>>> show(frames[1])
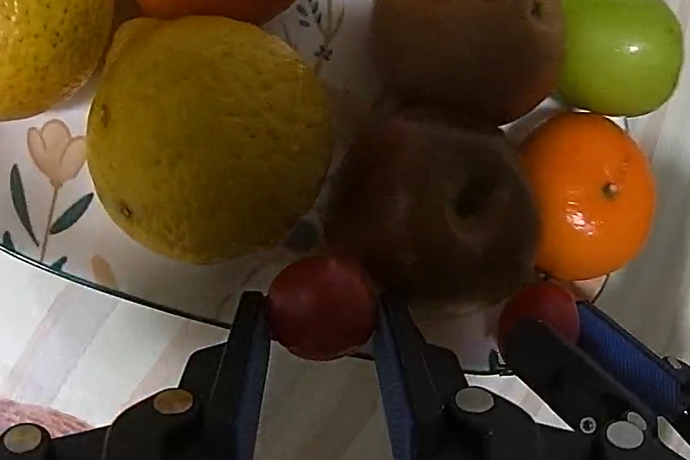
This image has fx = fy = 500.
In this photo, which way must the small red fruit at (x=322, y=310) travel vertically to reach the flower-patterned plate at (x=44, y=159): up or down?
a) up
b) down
a
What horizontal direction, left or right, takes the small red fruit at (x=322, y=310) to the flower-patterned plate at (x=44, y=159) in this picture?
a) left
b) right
a
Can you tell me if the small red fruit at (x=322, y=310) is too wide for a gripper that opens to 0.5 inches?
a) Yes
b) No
a
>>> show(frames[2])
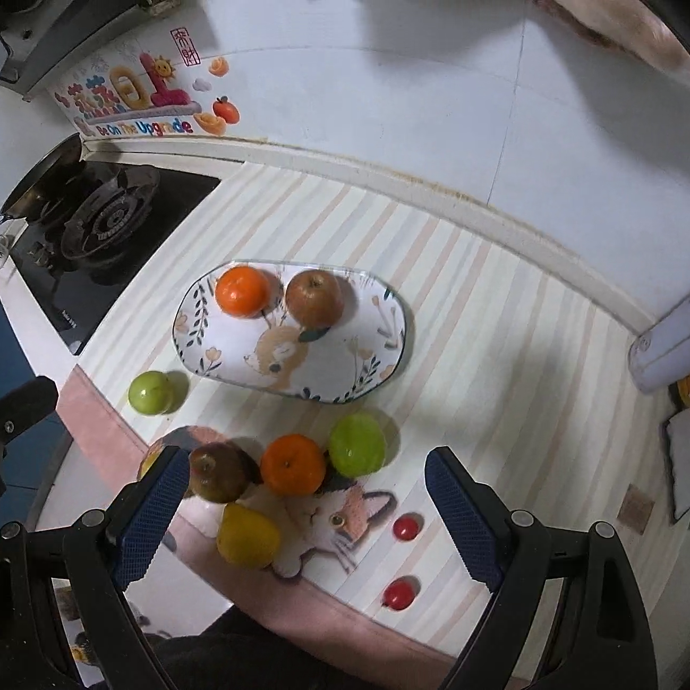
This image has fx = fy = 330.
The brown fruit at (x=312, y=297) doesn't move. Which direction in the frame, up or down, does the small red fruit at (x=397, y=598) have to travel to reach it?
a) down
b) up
b
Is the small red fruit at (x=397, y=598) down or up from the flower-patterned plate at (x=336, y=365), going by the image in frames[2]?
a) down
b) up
a
